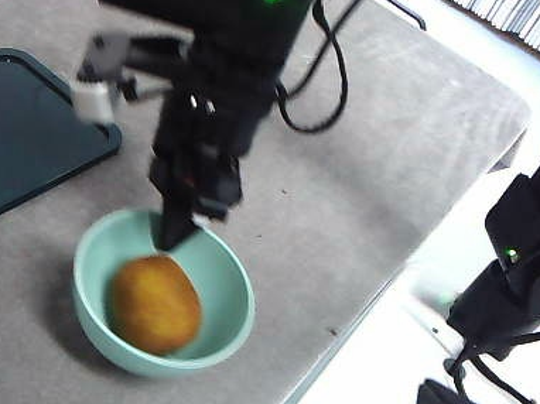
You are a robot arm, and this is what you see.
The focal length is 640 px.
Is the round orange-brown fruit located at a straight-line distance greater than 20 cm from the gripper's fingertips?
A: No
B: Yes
B: Yes
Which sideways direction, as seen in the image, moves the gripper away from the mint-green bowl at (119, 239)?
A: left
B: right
B: right
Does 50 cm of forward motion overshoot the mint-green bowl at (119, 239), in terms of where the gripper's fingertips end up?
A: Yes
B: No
A: Yes
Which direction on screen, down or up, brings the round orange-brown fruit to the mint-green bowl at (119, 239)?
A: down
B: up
B: up
